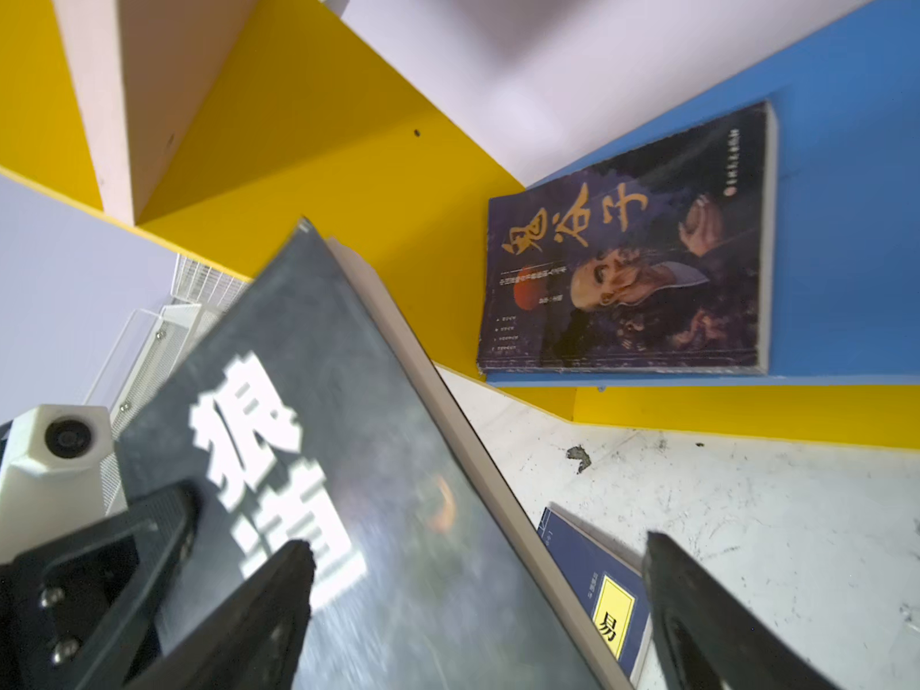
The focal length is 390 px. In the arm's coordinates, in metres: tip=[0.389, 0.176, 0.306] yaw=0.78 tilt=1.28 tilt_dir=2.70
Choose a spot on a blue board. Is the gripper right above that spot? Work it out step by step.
Blue board: pixel (899, 94)
Going straight down, the gripper lands at: (813, 608)
Gap right in the picture ~ 0.154 m
Gap up in the picture ~ 0.178 m
Picture right, in the arm's axes = (cos(yaw), sin(yaw)) = (cos(0.78), sin(0.78)) = (0.711, 0.703)
Picture up, in the arm's axes = (-sin(yaw), cos(yaw)) = (-0.703, 0.711)
Move = gap right * picture right + gap up * picture up = 0.154 * (0.711, 0.703) + 0.178 * (-0.703, 0.711) = (-0.016, 0.235) m
Target = tip + move = (0.389, 0.176) + (-0.016, 0.235) = (0.373, 0.411) m
Distance to move = sqrt((-0.016)**2 + 0.235**2) = 0.236 m
Lined up (within 0.02 m)? 0.236 >= 0.02, so no
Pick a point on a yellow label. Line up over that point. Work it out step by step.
Yellow label: pixel (614, 600)
Going straight down, the gripper lands at: (813, 608)
Gap right in the picture ~ -0.126 m
Gap up in the picture ~ 0.012 m
Picture right, in the arm's axes = (cos(yaw), sin(yaw)) = (cos(0.78), sin(0.78)) = (0.711, 0.703)
Picture up, in the arm's axes = (-sin(yaw), cos(yaw)) = (-0.703, 0.711)
Move = gap right * picture right + gap up * picture up = -0.126 * (0.711, 0.703) + 0.012 * (-0.703, 0.711) = (-0.098, -0.080) m
Target = tip + move = (0.389, 0.176) + (-0.098, -0.080) = (0.291, 0.096) m
Distance to move = sqrt((-0.098)**2 + (-0.080)**2) = 0.127 m
Lined up to begin with (within 0.02 m)? 0.127 >= 0.02, so no
